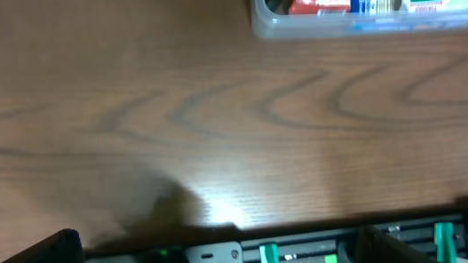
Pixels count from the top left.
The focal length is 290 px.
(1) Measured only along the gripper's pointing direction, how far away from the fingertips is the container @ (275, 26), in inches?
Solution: Roughly 11.6 in
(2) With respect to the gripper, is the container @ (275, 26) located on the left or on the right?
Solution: Right
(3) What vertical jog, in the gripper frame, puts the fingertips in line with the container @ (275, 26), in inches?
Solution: 1.7 in up
